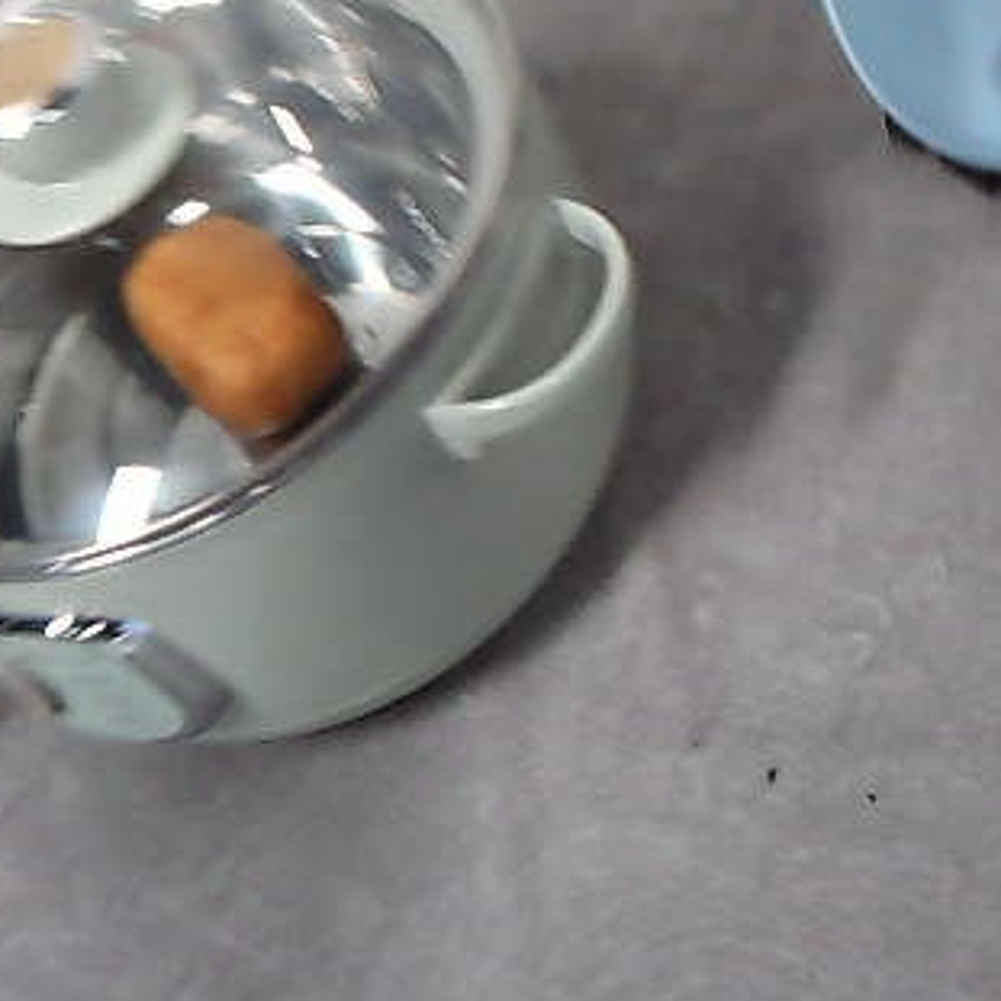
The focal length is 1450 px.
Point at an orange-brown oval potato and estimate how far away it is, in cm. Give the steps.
Position in the image: (226, 310)
Opposite edges: (172, 376), (297, 269)
Apparent size = √((297 − 172)² + (376 − 269)²) = 165 px
Real size ≈ 5.2 cm
Depth = focal length × real size ÷ apparent size = 1450 × 5.2 ÷ 165 = 45.7 cm
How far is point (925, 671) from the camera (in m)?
0.41
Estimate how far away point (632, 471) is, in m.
0.48
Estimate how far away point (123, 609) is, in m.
0.37
